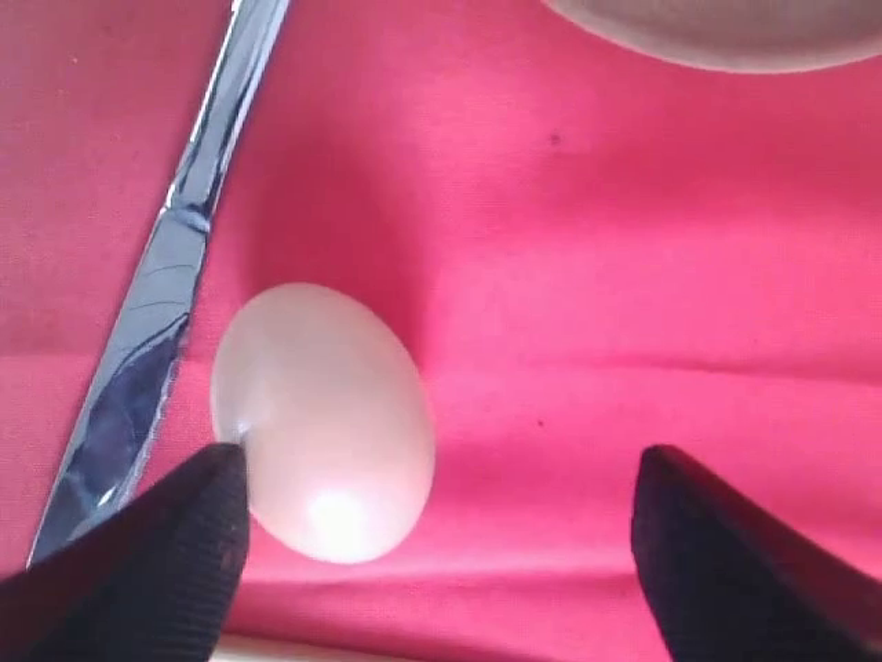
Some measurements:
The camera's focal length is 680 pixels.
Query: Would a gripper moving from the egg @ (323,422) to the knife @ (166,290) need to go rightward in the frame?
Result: no
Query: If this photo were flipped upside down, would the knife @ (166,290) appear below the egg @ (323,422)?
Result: yes
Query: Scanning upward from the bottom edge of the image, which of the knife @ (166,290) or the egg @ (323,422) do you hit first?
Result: the egg
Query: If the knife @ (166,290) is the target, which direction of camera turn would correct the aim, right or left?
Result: left
